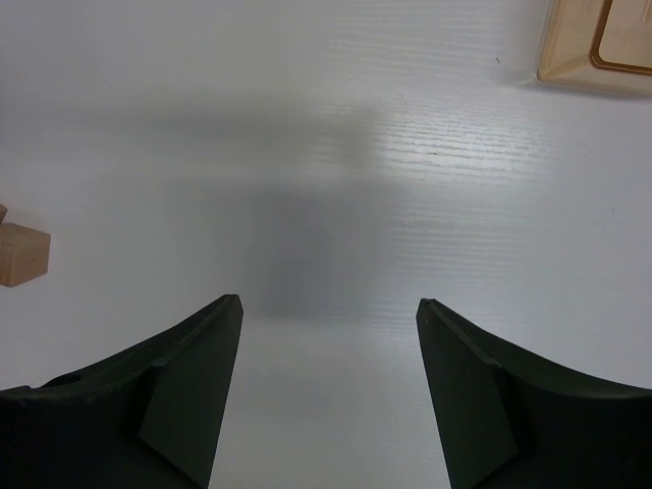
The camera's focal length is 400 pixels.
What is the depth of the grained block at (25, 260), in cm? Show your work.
Actual size: about 3.6 cm
Endpoints: (25, 227), (25, 281)
Apparent size = 281 - 227 = 54 px
Depth = focal length * actual size / apparent size = 400 * 3.6 / 54 = 26.7 cm
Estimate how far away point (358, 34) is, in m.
0.230
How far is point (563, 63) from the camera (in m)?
0.220
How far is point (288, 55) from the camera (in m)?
0.235
